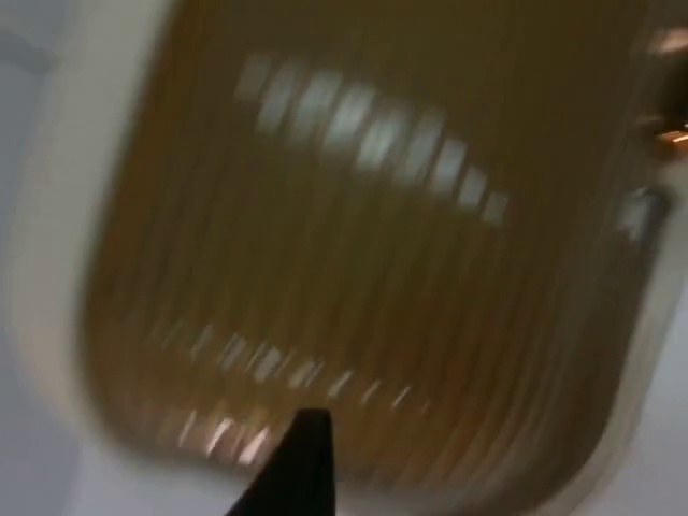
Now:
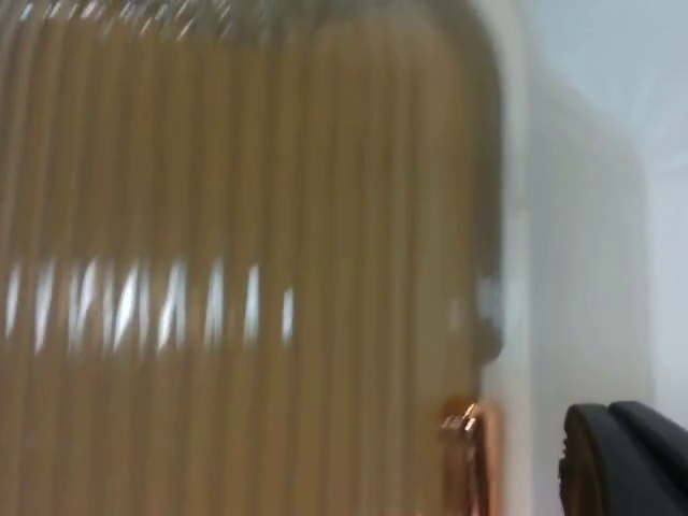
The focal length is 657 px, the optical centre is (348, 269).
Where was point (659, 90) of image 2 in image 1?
out of view
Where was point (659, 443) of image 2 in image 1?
on the gripper
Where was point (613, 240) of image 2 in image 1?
out of view
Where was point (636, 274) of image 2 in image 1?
out of view
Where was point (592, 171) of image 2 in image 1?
out of view
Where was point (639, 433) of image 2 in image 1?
on the gripper
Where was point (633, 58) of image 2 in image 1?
out of view
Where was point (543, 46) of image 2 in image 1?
out of view
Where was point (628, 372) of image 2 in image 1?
out of view
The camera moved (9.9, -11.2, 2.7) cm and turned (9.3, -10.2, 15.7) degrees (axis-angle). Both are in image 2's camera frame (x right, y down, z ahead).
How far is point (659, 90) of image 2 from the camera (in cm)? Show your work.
Match in image 1: out of view, so can't triangulate
Estimated depth: about 27.8 cm
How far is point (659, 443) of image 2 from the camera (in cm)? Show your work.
Match in image 1: it moves with the camera, so can't triangulate
Estimated depth: about 9.9 cm
